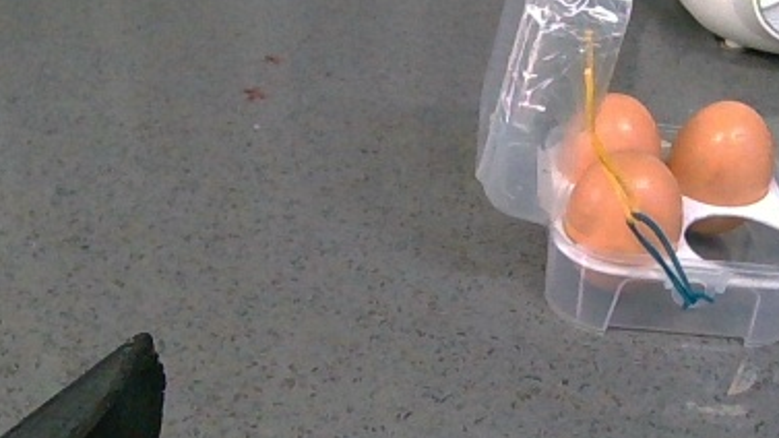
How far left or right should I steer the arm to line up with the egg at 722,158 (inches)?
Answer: right 4.3 inches
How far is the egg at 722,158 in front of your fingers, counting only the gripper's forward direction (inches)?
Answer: 8.4 inches
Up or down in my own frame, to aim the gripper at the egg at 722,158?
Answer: down
